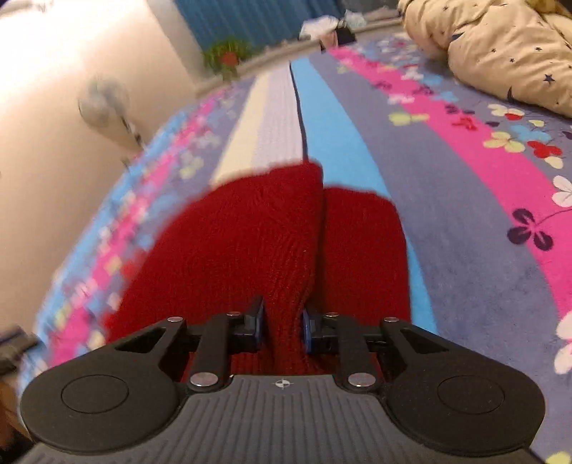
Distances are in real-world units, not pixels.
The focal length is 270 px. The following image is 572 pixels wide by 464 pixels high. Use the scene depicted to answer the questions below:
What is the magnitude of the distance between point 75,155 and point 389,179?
2087mm

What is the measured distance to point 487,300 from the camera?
17.5 centimetres

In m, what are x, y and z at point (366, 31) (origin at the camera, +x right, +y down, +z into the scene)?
(0.613, -1.520, 1.451)

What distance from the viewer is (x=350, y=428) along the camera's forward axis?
4.1 cm

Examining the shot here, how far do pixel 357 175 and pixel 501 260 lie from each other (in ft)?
0.739

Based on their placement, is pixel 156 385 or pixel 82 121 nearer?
pixel 156 385

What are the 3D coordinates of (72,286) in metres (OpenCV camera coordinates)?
(-0.533, 0.122, 0.513)

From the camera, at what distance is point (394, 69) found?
26.40 inches

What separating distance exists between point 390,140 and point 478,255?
259mm

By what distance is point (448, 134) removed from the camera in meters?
0.352

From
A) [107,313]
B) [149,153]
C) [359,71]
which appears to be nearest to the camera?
[107,313]

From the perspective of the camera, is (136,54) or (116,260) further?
(136,54)

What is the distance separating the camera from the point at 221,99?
120.5 centimetres

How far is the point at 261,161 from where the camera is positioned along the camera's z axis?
507 mm

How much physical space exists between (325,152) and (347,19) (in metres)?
1.878

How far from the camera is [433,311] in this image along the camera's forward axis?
0.636 feet

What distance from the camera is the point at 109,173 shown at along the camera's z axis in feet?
5.863

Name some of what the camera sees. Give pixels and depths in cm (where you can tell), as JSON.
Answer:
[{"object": "flowered bedspread", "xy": [464, 221], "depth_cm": 23.6}, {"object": "dark red knitted garment", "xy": [257, 243]}]
